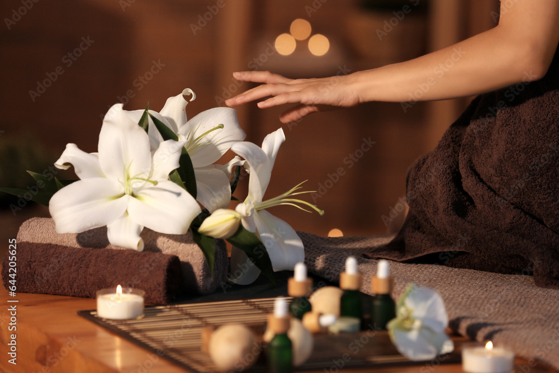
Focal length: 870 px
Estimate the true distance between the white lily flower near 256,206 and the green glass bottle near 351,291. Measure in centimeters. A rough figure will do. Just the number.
21
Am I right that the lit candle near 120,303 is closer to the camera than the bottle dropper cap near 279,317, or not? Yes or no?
no
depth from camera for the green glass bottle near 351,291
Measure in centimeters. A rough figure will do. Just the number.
79
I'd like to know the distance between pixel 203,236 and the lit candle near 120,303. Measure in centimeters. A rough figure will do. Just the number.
14
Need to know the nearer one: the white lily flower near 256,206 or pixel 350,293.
pixel 350,293
